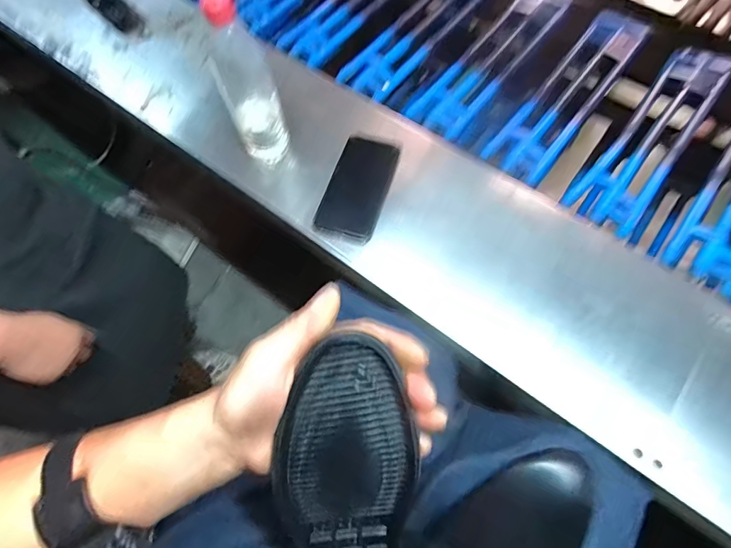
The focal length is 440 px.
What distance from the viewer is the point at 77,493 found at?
0.897ft

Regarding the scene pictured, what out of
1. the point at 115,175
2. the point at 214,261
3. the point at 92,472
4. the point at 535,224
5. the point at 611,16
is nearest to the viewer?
the point at 92,472

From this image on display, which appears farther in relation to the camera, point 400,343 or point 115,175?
point 115,175

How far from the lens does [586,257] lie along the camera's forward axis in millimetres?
540

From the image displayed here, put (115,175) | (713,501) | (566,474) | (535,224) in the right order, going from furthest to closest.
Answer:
(115,175)
(535,224)
(713,501)
(566,474)

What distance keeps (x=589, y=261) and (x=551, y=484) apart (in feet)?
1.19

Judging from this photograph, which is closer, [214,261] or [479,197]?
[479,197]

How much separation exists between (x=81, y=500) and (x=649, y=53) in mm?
1048

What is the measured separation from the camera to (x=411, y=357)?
0.27 metres

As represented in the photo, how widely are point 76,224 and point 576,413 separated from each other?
73.7 centimetres

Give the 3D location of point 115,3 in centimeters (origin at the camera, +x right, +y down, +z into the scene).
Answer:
(-46.1, -49.9, 81.7)

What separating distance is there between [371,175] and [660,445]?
0.47m

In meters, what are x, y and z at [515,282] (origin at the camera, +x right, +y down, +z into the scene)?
(0.186, 0.010, 0.544)

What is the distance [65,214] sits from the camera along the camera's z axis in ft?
2.15

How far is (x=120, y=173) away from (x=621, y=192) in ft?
5.87

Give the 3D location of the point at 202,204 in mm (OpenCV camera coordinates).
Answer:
(-532, -227, 1452)

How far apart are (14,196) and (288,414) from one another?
49.8cm

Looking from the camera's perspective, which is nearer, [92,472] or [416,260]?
[92,472]

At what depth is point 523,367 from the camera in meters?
0.51

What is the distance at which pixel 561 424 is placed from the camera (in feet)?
1.61

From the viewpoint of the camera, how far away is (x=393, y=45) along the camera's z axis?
0.80 meters

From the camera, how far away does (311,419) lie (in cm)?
28.2

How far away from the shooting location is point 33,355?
20.68 inches
